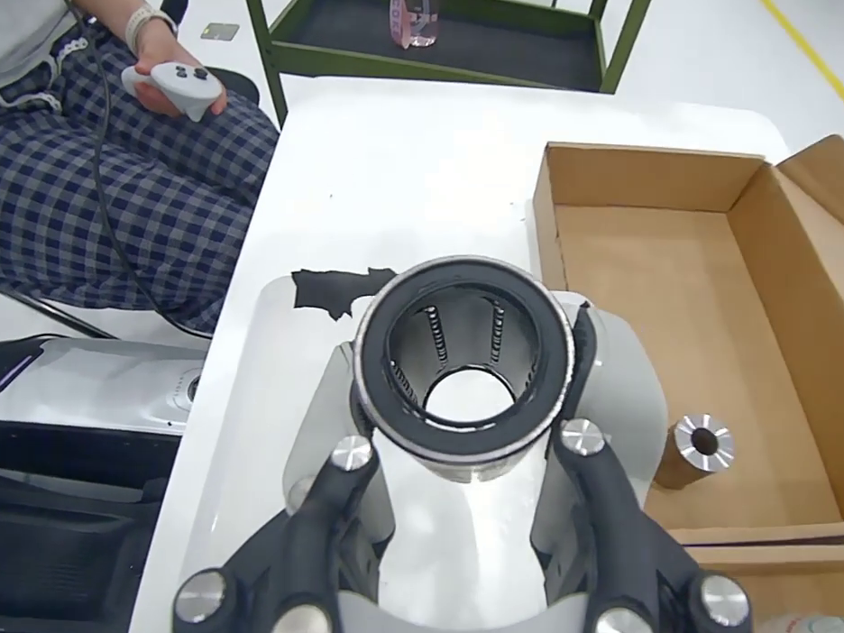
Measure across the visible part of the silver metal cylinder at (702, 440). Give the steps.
Actual span ≈ 4.5 cm
Endpoints: (689, 483), (710, 415)
Span in the image = √((710 − 689)² + (483 − 415)²) = 71 px
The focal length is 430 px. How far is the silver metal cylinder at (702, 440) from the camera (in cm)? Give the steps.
Depth = focal length × actual span / span in the image = 430 × 4.5 / 71 = 27.3 cm
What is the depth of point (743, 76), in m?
1.705
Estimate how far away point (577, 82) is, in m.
0.836
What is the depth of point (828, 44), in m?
1.978
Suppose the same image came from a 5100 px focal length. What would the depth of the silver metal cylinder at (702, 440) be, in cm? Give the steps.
Depth = focal length × actual span / span in the image = 5100 × 4.5 / 71 = 323.2 cm
